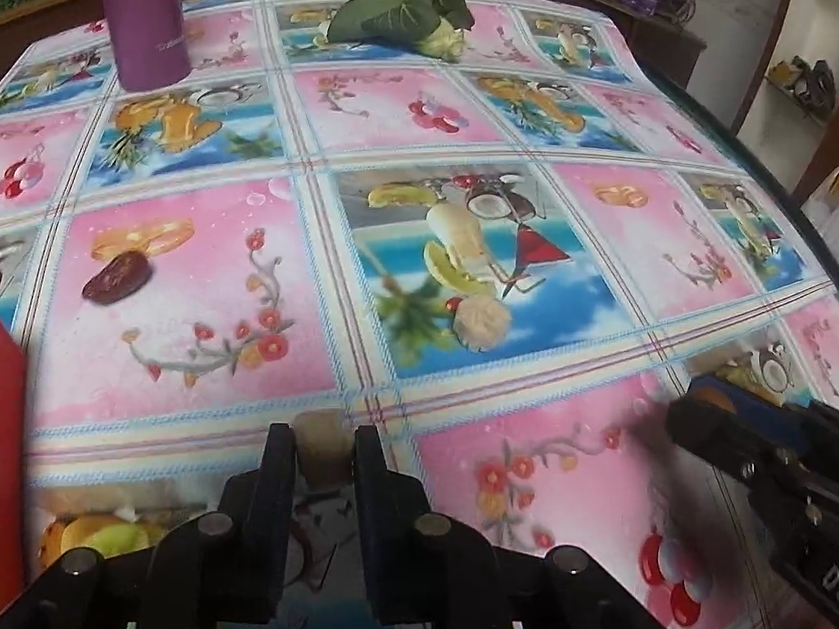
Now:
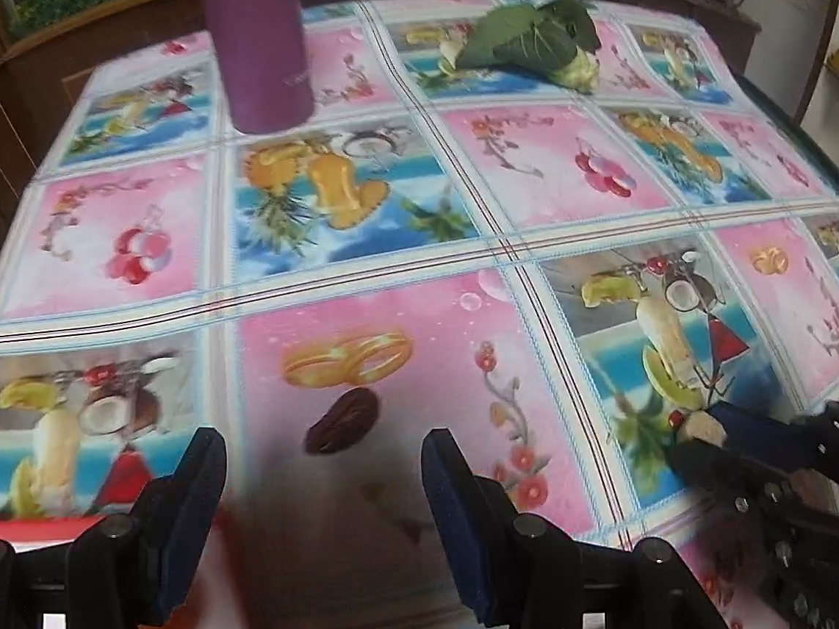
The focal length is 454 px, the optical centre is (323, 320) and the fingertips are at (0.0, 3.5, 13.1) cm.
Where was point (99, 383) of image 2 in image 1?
out of view
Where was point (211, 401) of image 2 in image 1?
[34, 273]
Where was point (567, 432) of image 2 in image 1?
[320, 301]
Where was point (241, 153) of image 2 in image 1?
[117, 106]
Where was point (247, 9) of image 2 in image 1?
out of view
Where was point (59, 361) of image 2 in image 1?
out of view
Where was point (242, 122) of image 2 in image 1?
[125, 82]
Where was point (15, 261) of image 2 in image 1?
out of view
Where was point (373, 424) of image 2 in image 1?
[143, 285]
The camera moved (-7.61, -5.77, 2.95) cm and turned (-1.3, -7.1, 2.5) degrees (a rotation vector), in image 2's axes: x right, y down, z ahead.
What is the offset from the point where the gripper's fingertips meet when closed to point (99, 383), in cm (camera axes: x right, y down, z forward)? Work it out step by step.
In image 1: out of view, so can't triangulate
Depth by eye ≈ 19.7 cm
Right of the camera ≈ -10.7 cm
Down from the camera ≈ 3.0 cm
From the fingertips = (right, down, depth) - fingertips = (-10.7, 3.0, 19.7) - (0.0, 3.5, 13.1) = (-10.7, -0.5, 6.6) cm
If I closed now, would that point be between the fingertips? no
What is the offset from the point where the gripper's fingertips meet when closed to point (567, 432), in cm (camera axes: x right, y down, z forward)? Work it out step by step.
In image 1: (320, 301)
Lens distortion: too large to triangulate
Depth by eye ≈ 15.9 cm
Right of the camera ≈ 9.8 cm
Down from the camera ≈ 4.5 cm
From the fingertips = (right, down, depth) - fingertips = (9.8, 4.5, 15.9) - (0.0, 3.5, 13.1) = (9.8, 1.0, 2.8) cm
If I closed now, would that point be between the fingertips? no
